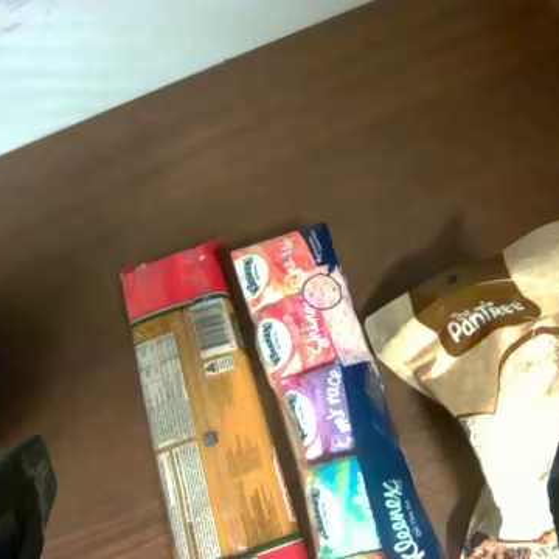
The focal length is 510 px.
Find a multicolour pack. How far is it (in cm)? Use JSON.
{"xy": [361, 494], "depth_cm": 28.5}
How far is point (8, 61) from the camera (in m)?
0.456
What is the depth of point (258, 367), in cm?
37.7
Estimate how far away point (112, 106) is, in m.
0.536
